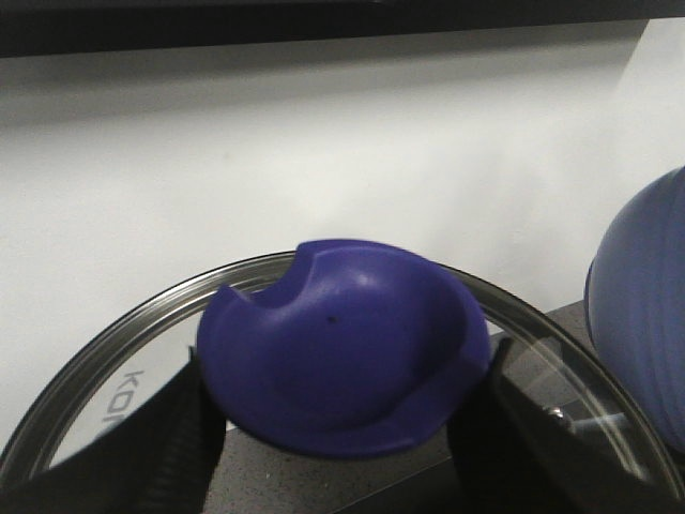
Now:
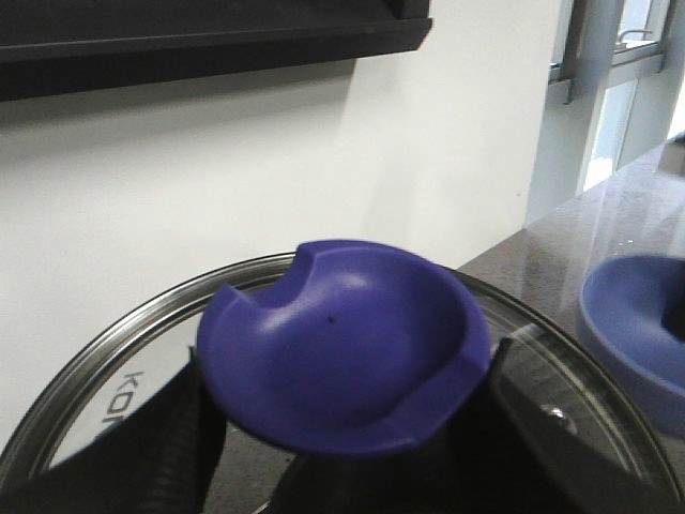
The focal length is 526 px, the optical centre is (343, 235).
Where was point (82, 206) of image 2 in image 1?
[397, 137]
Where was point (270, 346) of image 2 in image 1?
moved
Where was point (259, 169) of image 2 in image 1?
[534, 124]
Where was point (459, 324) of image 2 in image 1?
on the gripper
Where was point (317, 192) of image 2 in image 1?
[579, 154]
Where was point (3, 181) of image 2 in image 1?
[351, 108]
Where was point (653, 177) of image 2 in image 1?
out of view
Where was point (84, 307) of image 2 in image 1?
[377, 225]
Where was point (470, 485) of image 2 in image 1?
on the gripper
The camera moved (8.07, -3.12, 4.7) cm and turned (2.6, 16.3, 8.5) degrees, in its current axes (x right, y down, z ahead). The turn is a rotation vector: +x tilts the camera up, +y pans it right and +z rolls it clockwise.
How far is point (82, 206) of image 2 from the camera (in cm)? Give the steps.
Match in image 1: (397, 137)
Lens distortion: small
Corrected for the turn = (397, 137) rotated by (-2.6, -16.3, -8.5) degrees = (233, 165)
Shift in x = 233 - 82 = 151 px
Pixels from centre = 233 - 343 = -110 px
Depth = (focal length * move right - pixels from centre * move ahead) / shift = (526 * 8.07 - (-110) * 4.7) / 151 = (4244.82 - (-517)) / 151 = 4761.82 / 151 = 31.5 cm
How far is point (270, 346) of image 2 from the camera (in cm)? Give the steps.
Match in image 1: it moved, so can't triangulate
Estimated depth ≈ 11.5 cm
